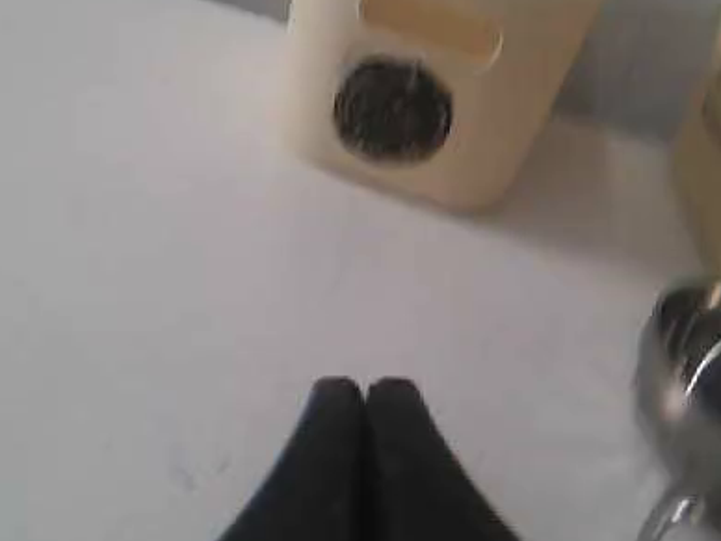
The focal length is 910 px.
shallower of the surface at (625, 194) and the surface at (647, 77): the surface at (625, 194)
camera depth of the surface at (383, 376): 39.9cm
the surface at (69, 303) z-depth: 37.9cm
depth of the surface at (6, 80): 51.7cm
